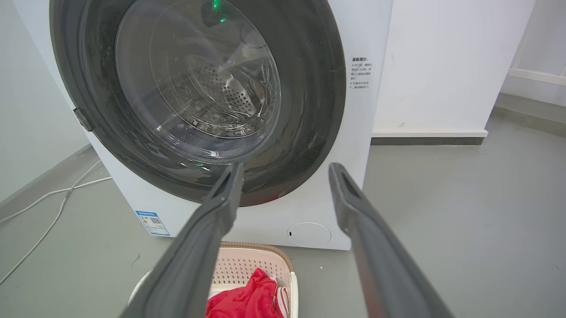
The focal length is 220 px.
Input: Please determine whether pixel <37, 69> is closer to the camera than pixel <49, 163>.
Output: Yes.
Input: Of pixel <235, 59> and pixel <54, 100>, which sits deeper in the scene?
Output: Pixel <54, 100>.
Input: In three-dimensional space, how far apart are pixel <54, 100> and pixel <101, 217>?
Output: 653 mm.
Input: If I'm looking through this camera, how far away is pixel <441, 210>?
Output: 716 mm.
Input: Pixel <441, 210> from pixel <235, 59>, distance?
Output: 785 mm.
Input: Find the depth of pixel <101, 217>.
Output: 841 mm.
